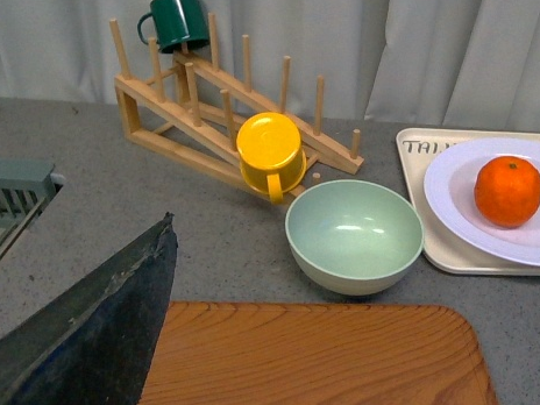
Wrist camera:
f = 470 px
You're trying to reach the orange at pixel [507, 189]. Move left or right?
right

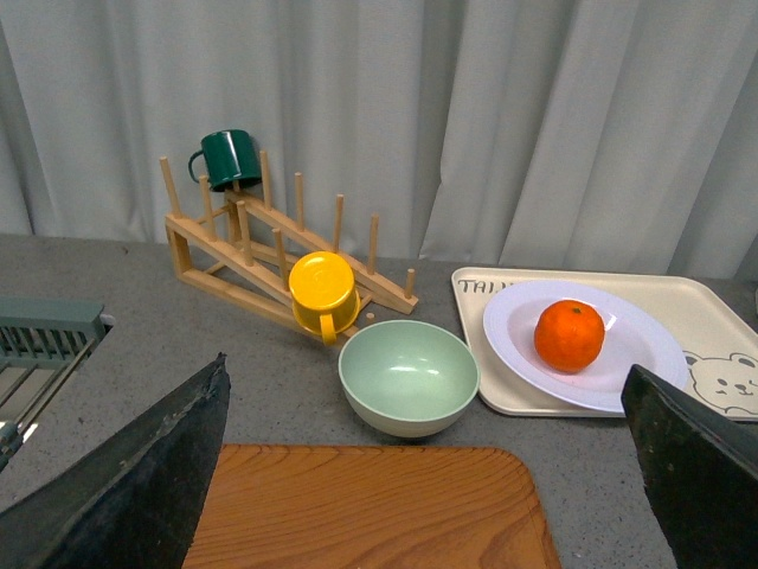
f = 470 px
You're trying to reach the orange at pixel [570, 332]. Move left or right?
right

